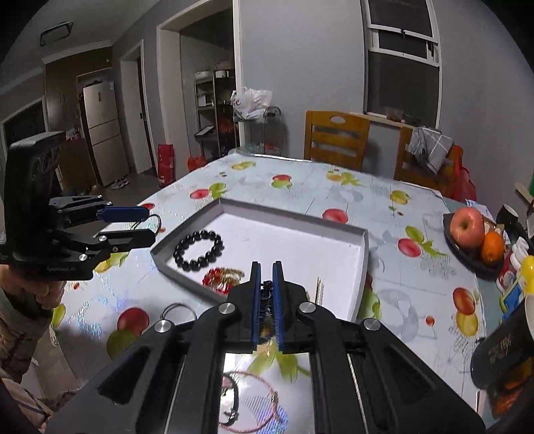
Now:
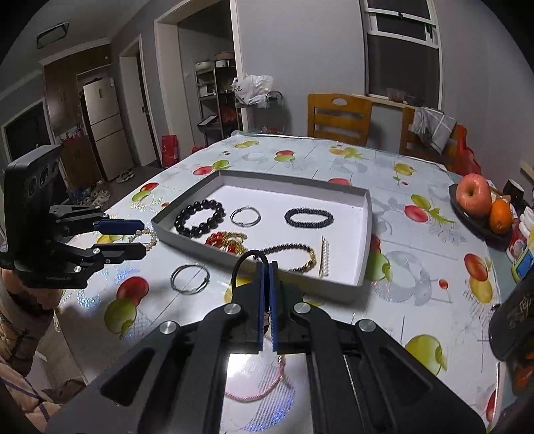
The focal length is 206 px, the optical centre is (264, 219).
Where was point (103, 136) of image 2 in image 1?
[101, 140]
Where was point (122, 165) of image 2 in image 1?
[118, 171]
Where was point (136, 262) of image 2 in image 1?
[135, 291]
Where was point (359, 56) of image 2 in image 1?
[359, 74]
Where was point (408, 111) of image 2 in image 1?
[405, 131]
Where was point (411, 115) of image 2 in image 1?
[408, 135]
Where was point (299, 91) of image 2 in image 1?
[297, 107]
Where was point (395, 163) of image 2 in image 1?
[392, 190]
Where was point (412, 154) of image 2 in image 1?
[407, 176]
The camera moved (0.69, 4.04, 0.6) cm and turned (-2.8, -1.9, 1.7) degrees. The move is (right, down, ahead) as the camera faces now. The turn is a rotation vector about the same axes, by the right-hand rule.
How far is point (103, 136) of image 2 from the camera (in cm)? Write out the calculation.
In image 1: (101, 140)
Lens distortion: too large to triangulate
Depth ≈ 231.9 cm
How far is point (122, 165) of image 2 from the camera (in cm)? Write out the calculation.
In image 1: (118, 171)
Lens distortion: too large to triangulate
Depth ≈ 280.9 cm
